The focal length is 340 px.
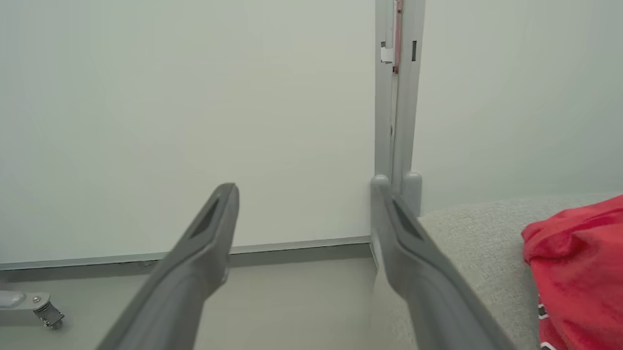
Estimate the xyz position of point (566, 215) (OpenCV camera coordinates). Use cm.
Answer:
(21.8, 3.5, 29.5)

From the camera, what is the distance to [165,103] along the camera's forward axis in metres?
0.612

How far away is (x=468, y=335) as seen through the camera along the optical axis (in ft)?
0.208

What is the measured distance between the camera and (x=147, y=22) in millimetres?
548

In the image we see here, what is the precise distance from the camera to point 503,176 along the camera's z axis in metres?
0.717

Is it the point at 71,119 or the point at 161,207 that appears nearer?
the point at 71,119

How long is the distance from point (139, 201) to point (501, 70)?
0.759m

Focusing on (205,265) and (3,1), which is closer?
(205,265)

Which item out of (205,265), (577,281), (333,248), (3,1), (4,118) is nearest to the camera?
(205,265)

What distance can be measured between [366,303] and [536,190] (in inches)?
17.11

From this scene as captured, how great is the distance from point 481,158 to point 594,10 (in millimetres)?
311

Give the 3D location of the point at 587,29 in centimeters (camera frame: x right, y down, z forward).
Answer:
(48.5, -25.5, 59.0)

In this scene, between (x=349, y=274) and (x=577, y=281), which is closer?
(x=577, y=281)

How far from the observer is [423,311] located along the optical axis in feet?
0.240

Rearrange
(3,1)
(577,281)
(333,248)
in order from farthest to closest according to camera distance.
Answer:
(333,248) → (3,1) → (577,281)

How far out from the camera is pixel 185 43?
56.8 cm

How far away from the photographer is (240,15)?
0.554m

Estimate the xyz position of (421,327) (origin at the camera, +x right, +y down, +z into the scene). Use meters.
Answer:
(0.024, 0.033, 0.074)

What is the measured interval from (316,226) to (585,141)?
22.55 inches

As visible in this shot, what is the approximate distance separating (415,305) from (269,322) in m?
0.659

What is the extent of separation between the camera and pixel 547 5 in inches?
22.43

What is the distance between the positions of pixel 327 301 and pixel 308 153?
0.311 m

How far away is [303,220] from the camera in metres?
0.747
